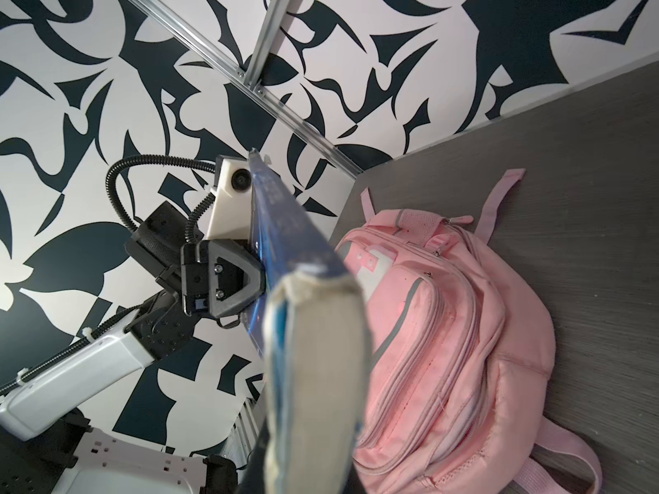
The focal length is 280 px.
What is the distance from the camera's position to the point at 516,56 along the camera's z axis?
17.03 inches

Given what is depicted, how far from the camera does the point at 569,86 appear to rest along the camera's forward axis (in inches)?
17.20

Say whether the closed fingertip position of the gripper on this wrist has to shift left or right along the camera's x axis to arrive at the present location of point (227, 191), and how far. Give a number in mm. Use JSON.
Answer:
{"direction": "left", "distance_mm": 82}

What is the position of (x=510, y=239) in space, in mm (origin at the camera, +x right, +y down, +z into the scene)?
(233, -9, 387)

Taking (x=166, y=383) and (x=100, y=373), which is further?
(x=166, y=383)

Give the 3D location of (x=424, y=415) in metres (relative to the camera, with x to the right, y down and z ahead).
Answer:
(0.094, 0.158, 0.289)

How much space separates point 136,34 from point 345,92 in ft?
1.731

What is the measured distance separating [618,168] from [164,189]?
0.804m

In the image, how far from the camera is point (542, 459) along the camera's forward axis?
265mm

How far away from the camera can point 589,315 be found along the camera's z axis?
0.950ft

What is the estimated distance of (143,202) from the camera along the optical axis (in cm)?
64.7

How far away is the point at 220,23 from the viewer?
0.612 metres

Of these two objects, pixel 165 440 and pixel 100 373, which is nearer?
pixel 100 373

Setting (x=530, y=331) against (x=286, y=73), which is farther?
(x=286, y=73)

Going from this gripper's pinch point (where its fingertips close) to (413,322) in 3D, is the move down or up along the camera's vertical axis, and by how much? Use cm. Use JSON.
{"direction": "down", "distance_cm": 3.2}

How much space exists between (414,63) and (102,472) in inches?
30.50

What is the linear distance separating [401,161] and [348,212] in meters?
0.196

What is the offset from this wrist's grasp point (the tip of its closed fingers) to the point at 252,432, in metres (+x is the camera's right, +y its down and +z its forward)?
(-0.184, 0.382, 0.579)

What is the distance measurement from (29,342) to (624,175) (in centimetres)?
103.8

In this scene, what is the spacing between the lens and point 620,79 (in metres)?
0.371

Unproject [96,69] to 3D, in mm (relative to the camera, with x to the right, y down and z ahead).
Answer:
(-547, -392, 597)

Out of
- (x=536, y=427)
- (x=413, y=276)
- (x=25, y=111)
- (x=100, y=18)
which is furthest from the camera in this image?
(x=100, y=18)

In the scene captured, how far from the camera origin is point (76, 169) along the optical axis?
58.4 cm

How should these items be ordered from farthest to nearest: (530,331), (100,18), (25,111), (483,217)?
(100,18), (25,111), (483,217), (530,331)

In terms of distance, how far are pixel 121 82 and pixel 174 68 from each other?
12.8 cm

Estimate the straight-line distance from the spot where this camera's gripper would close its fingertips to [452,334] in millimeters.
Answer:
262

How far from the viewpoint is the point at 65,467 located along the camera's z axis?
0.331 metres
